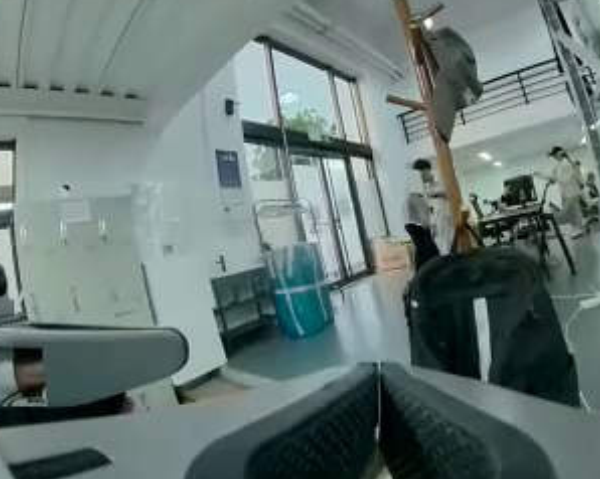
Looking at this photo, what's the depth of pixel (450, 262)? -> 54 cm
depth from camera for the backpack located at (498, 316) -> 47 cm
Say the depth of pixel (137, 69). -> 240 cm
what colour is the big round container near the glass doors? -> teal blue
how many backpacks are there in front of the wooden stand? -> there's one backpack there.
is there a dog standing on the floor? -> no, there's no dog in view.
